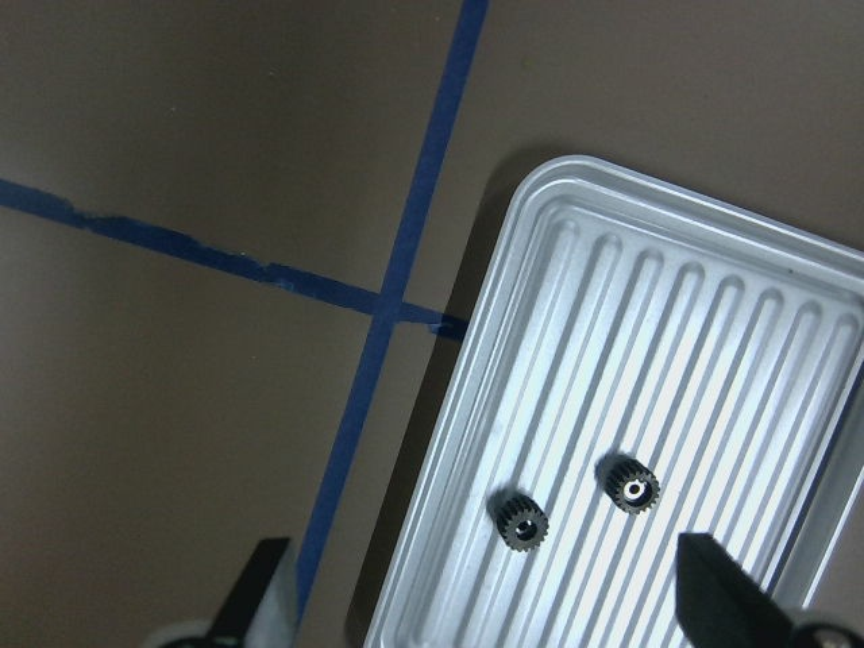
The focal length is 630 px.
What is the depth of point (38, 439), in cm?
26.2
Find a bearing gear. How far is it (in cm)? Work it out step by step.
Position in the image: (520, 520)
Opposite edges: (506, 502), (537, 545)
Size in the image = sqrt((537 - 506)^2 + (545 - 502)^2) = 53 px
Physical size: about 2.3 cm
Distance = focal length * physical size / size in the image = 630 * 2.3 / 53 = 27.3 cm
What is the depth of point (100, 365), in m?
0.26
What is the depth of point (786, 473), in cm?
29.7
